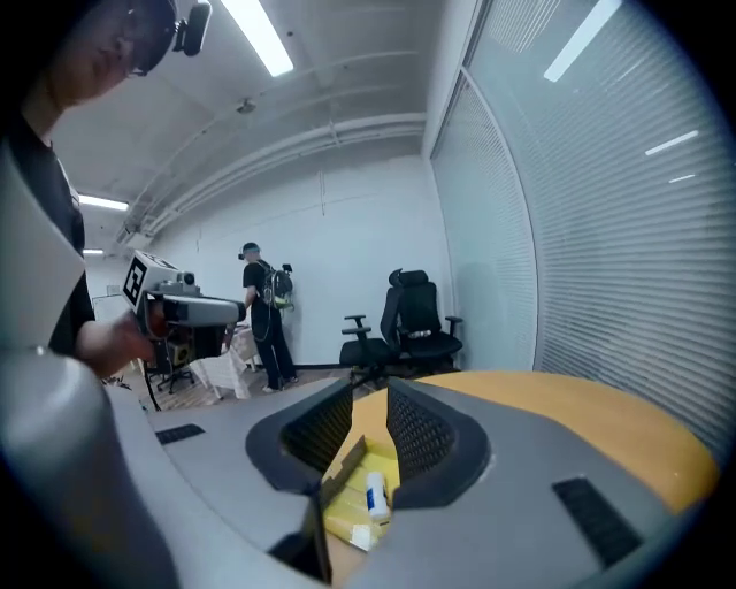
Query: What is the depth value of the spot at pixel x=278, y=368? Answer in a sentence.
Result: It's 182 centimeters away.
Query: Please identify which of the spot at pixel x=288, y=178 and the spot at pixel x=478, y=324 is nearest the camera. Answer in a sentence.
Result: The spot at pixel x=478, y=324 is closer to the camera.
Query: Let me know the depth of the spot at pixel x=240, y=200. Tell me briefly.
Result: About 215 centimeters from the camera.
Query: Quick one: the spot at pixel x=293, y=226 or the spot at pixel x=235, y=337, which is farther out from the camera? Answer in a sentence.
Result: I think the spot at pixel x=293, y=226.
Query: Depth estimate for the spot at pixel x=328, y=229, please. Tell me briefly.
Result: Approximately 205 centimeters.
